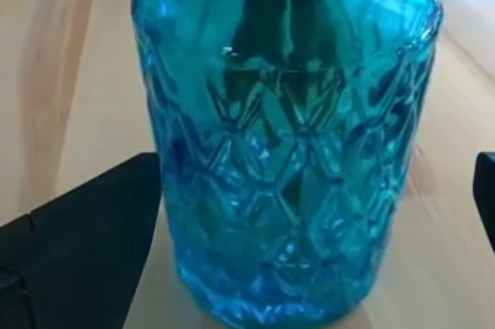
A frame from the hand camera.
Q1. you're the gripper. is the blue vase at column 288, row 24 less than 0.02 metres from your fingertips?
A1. no

